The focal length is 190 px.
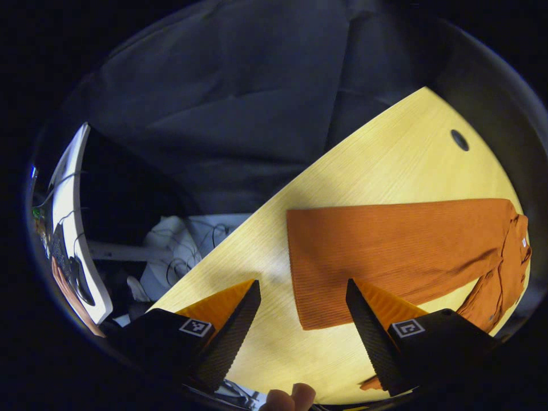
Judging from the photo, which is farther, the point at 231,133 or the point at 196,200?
the point at 196,200

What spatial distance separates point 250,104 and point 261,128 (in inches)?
4.57

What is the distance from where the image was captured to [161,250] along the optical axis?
891 millimetres

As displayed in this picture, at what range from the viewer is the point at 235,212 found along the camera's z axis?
1064mm

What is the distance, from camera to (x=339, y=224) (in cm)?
17.2

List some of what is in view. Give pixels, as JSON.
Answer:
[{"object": "sleeve", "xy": [482, 305]}, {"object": "white desk", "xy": [72, 228]}]

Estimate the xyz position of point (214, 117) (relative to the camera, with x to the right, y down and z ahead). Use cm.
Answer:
(-19.7, -30.4, 48.3)

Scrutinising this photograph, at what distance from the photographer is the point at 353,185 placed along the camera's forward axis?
185mm

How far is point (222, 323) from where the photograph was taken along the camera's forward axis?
0.08m

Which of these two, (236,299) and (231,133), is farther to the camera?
(231,133)

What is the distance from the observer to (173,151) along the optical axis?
2.032 ft

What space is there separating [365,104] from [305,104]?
18.9cm

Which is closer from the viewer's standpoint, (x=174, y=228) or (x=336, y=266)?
(x=336, y=266)

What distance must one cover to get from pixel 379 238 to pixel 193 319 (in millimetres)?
183

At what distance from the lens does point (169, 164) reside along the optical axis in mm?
705

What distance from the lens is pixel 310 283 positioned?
158 mm

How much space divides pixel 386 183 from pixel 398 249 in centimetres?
8.9

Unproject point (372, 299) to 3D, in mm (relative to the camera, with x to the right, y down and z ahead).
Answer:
(63, 73, 95)
